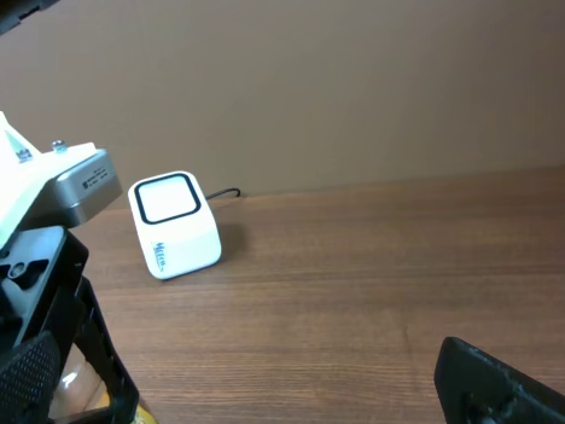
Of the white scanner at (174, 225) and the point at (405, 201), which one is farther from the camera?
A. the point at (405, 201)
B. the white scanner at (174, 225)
A.

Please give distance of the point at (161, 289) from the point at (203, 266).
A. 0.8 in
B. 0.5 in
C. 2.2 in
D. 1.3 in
C.

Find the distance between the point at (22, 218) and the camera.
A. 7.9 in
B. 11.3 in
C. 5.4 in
C.

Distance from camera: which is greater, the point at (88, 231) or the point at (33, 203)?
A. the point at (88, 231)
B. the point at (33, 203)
A.

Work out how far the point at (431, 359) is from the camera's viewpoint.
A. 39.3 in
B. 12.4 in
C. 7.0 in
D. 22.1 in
B.

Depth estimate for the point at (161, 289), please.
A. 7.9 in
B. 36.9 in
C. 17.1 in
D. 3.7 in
C.

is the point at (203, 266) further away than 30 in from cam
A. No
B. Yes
A.

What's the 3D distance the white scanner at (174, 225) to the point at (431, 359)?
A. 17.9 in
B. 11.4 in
B.

